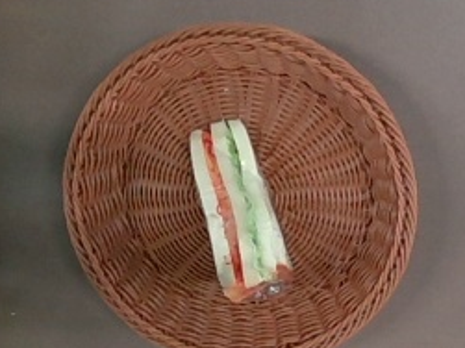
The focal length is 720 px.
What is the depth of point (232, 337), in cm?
64.3
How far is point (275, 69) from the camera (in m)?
0.60
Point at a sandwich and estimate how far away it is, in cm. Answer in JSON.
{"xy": [251, 256], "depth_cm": 53.5}
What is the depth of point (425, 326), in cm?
67.1
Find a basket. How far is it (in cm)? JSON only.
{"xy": [332, 154], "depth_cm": 61.7}
